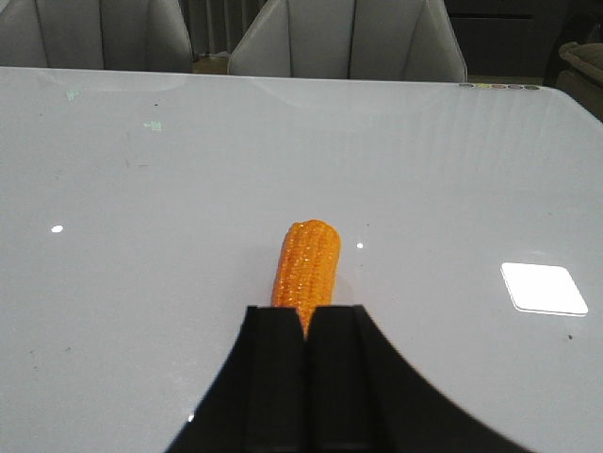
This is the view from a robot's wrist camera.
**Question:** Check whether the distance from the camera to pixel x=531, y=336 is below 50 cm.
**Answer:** Yes.

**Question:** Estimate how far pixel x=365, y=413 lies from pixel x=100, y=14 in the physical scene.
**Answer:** About 127.2 cm.

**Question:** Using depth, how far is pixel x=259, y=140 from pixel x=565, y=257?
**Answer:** About 38.0 cm.

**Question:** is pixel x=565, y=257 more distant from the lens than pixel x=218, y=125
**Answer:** No.

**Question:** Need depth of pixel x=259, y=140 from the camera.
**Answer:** About 61.8 cm.

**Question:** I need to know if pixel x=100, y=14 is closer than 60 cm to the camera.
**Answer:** No.

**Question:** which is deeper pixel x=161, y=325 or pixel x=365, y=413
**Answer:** Pixel x=161, y=325.

